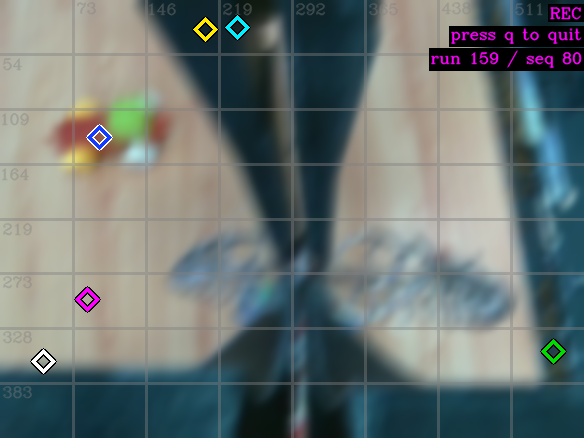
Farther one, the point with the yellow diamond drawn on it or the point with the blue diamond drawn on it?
the point with the blue diamond drawn on it
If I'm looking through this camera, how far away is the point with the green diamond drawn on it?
13.6 inches
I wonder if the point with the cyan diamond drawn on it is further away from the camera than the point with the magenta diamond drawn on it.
no
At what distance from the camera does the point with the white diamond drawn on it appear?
16.7 inches
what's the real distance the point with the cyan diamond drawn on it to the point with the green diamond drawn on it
14.1 inches
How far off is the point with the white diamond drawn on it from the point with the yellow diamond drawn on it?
16.7 inches
